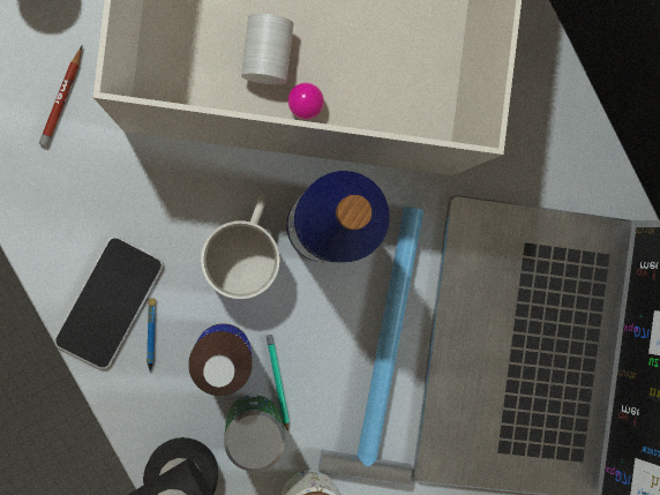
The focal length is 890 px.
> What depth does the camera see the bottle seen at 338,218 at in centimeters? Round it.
78 centimeters.
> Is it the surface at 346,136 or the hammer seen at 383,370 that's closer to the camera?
The surface at 346,136.
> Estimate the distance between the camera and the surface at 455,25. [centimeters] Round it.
111 centimeters.
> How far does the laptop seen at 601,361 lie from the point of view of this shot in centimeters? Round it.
111 centimeters.
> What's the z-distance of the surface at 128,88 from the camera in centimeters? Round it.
103 centimeters.
